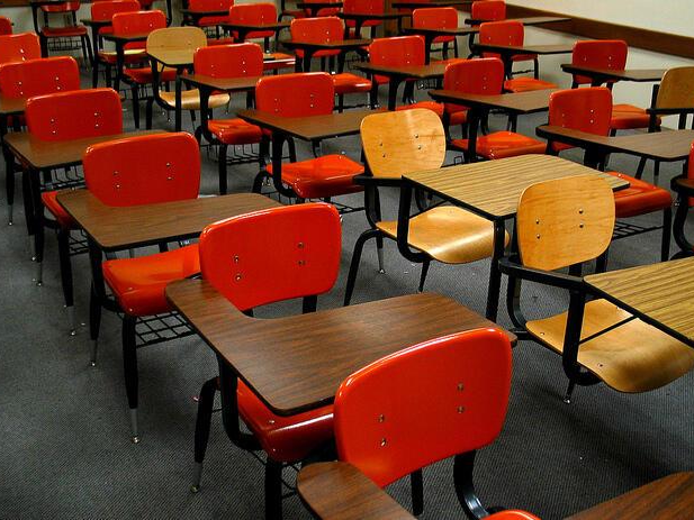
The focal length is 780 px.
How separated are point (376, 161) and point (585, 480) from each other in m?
1.47

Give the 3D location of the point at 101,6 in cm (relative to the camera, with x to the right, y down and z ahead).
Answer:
(-223, -231, 713)

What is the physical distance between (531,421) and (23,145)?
2.26 m

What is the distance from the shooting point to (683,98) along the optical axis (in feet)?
15.9

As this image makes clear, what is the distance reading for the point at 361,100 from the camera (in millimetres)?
7168

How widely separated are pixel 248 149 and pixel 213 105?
68cm

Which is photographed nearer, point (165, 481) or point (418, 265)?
point (165, 481)

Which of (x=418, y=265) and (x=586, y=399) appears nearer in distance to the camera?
(x=586, y=399)

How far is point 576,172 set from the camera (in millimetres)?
2987

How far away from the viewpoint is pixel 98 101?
3.46 meters

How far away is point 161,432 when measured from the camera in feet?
8.41

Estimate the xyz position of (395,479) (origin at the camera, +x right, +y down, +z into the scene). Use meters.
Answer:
(0.09, 0.42, 1.50)

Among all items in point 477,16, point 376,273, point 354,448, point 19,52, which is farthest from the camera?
point 477,16

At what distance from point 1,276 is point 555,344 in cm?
261

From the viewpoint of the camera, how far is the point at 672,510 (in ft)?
4.39

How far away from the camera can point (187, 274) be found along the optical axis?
2599 millimetres

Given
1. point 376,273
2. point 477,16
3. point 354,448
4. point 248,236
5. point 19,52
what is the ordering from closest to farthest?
point 354,448 → point 248,236 → point 376,273 → point 19,52 → point 477,16

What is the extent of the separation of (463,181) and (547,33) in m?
5.47

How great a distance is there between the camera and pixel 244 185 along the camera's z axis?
16.3 feet

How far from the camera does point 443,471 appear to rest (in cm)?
241

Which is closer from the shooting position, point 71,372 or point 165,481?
point 165,481

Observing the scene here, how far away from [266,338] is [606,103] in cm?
285

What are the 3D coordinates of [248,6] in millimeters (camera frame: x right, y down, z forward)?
(-883, -2266, 6995)
